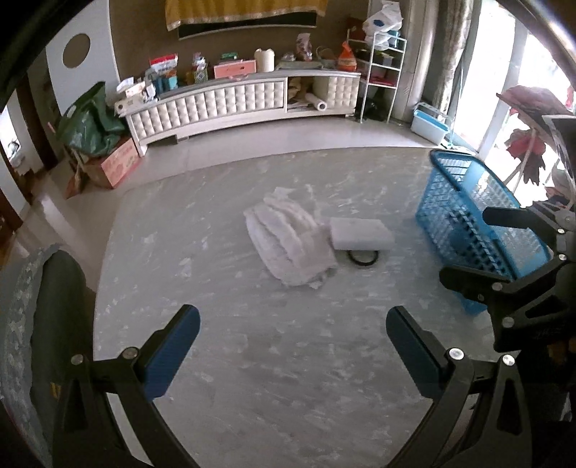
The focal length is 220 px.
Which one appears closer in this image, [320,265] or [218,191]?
[320,265]

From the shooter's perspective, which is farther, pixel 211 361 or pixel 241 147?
pixel 241 147

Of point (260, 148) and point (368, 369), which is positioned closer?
point (368, 369)

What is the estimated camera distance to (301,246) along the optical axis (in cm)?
29.3

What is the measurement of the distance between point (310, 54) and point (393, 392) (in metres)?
1.722

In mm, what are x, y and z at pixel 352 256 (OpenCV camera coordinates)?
(88, 22, 306)

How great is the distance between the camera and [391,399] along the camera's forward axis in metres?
0.192

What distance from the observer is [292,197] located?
37.5 centimetres

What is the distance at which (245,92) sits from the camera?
1180 millimetres

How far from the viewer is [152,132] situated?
3.781 feet

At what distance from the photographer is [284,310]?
26.3cm

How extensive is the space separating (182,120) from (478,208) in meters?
1.568

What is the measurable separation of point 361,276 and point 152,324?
293mm

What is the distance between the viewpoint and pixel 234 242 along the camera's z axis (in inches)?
12.61

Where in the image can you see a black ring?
(363, 256)

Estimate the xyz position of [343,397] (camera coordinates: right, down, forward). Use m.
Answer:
(0.059, 0.176, 0.199)

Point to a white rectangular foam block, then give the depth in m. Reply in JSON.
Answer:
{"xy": [362, 234], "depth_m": 0.301}

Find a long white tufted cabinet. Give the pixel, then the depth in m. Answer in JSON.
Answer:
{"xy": [234, 104], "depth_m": 1.230}

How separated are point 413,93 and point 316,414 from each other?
2110 millimetres

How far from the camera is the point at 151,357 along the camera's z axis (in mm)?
61
